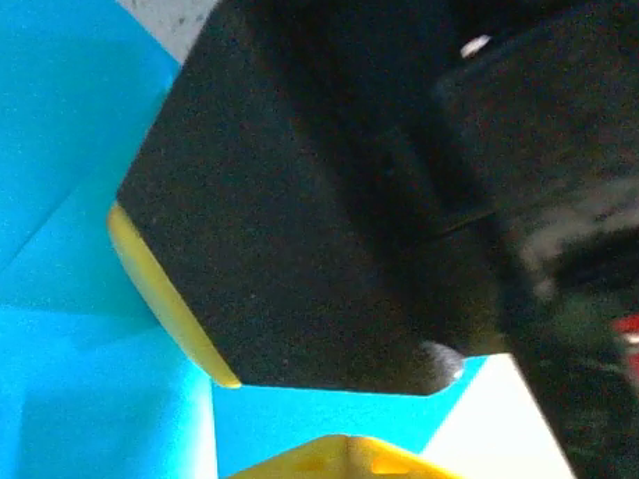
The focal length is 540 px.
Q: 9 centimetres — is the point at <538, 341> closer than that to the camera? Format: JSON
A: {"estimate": true}
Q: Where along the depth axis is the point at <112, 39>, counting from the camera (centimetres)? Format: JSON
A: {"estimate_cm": 12.9}
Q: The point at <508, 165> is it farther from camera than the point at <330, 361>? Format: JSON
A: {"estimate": false}
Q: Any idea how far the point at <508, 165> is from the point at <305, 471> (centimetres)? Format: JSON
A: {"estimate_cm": 5.8}
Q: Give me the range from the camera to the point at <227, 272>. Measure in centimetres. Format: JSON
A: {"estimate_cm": 8.0}
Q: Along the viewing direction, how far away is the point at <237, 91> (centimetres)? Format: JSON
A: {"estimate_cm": 6.8}
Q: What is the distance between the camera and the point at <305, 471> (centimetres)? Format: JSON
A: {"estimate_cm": 7.8}
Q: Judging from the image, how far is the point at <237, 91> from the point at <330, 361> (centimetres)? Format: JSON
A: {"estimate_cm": 4.0}
